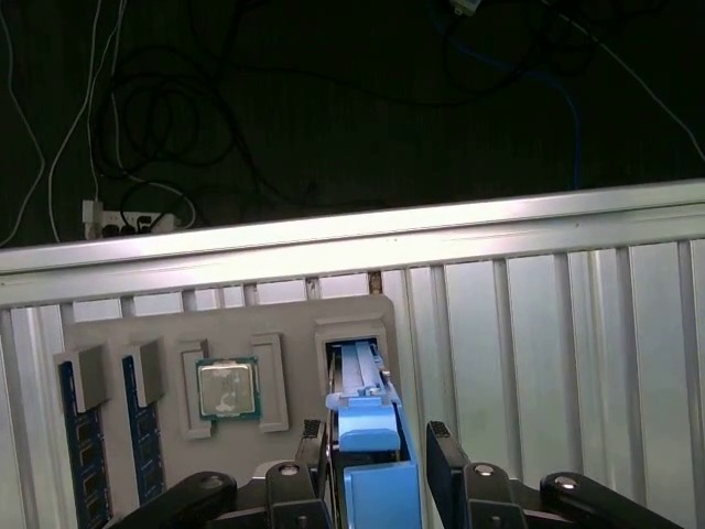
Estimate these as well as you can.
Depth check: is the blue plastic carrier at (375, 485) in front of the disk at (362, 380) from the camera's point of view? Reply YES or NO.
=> YES
